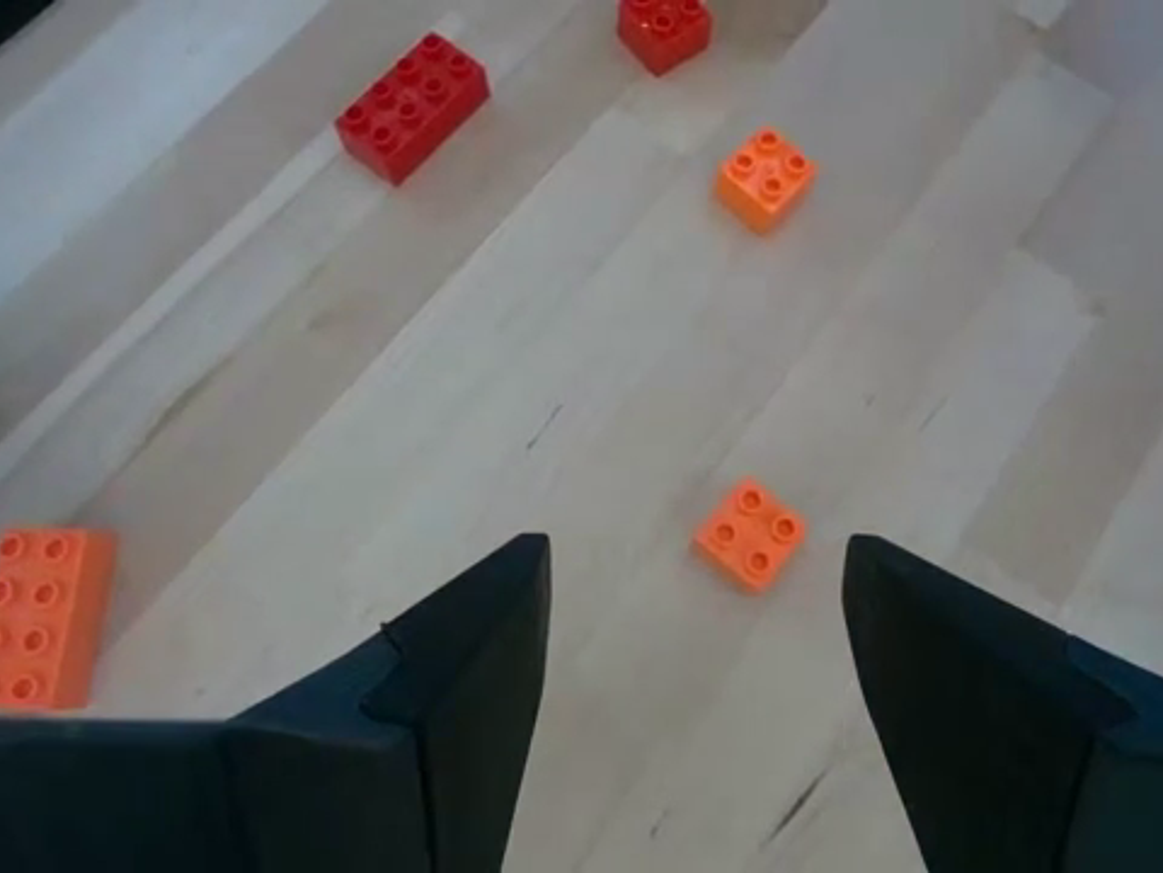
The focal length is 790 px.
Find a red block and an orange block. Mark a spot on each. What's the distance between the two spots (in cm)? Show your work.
Red block: at (430, 93), depth ≈ 33.8 cm
Orange block: at (47, 590), depth ≈ 27.9 cm
Difference across the image ≈ 23.9 cm
Depth difference = 33.8 − 27.9 = 5.9 cm
Total distance = √(difference across the image² + depth difference²) = √(23.9² + 5.9²) = 24.6 cm
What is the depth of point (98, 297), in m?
0.329
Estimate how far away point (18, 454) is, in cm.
31.0
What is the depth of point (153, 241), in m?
0.337
